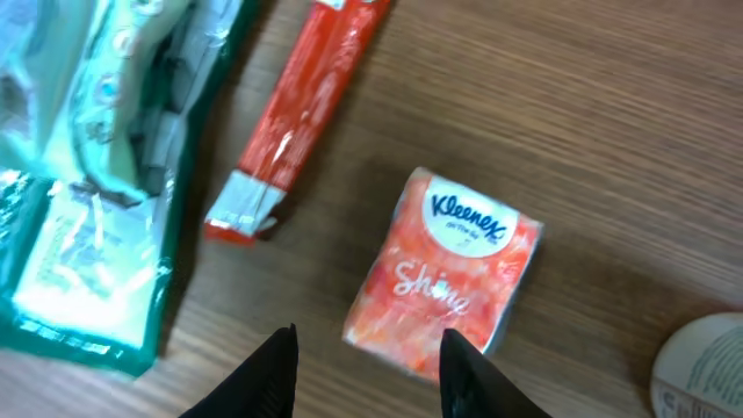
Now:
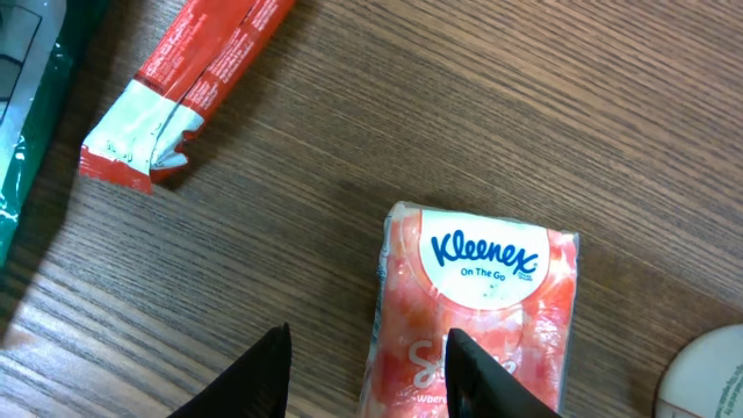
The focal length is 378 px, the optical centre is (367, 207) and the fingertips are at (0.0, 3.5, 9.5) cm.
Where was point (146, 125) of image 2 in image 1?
[248, 202]
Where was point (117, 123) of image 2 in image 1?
[228, 202]
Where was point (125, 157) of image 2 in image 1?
[236, 225]
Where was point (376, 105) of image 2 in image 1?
[407, 164]
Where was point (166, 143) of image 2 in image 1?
[263, 213]
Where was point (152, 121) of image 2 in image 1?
[252, 198]
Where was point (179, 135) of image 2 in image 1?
[271, 206]
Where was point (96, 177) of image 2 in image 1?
[216, 239]
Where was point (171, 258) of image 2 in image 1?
[268, 290]
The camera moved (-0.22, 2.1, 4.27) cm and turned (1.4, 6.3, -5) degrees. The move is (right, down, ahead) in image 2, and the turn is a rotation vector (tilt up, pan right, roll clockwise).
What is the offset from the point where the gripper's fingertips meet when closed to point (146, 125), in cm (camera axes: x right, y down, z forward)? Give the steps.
Match in image 1: (248, 202)
Lens distortion: small
Corrected for the turn = (248, 202) rotated by (-1.4, -6.3, 5) degrees = (201, 199)
Disparity in y = 199 - 125 = 74 px
Pixels from centre = 199 - 207 = -8 px
Depth = (focal length · move down - pixels from centre · move ahead) / disparity = (378 · 2.1 - (-8) · 4.27) / 74 = (793.8 - (-34.16)) / 74 = 827.96 / 74 = 11.2 cm
Right of the camera = (x - centre x) · depth / focal length = (146 - 367) · 11.2 / 378 = -6.5 cm
Down from the camera = (y - centre y) · depth / focal length = (125 - 207) · 11.2 / 378 = -2.4 cm
From the fingertips = (right, down, depth) - fingertips = (-6.5, -2.4, 11.2) - (0.0, 3.5, 9.5) = (-6.5, -5.9, 1.7) cm
Between the fingers? no
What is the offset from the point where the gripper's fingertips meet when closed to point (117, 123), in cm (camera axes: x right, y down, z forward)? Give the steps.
Match in image 1: (228, 202)
Lens distortion: small
Corrected for the turn = (228, 202) rotated by (-1.4, -6.3, 5) degrees = (179, 197)
Disparity in y = 197 - 123 = 74 px
Pixels from centre = 197 - 207 = -10 px
Depth = (focal length · move down - pixels from centre · move ahead) / disparity = (378 · 2.1 - (-10) · 4.27) / 74 = (793.8 - (-42.7)) / 74 = 836.5 / 74 = 11.3 cm
Right of the camera = (x - centre x) · depth / focal length = (117 - 367) · 11.3 / 378 = -7.5 cm
Down from the camera = (y - centre y) · depth / focal length = (123 - 207) · 11.3 / 378 = -2.5 cm
From the fingertips = (right, down, depth) - fingertips = (-7.5, -2.5, 11.3) - (0.0, 3.5, 9.5) = (-7.5, -6.0, 1.8) cm
Between the fingers? no
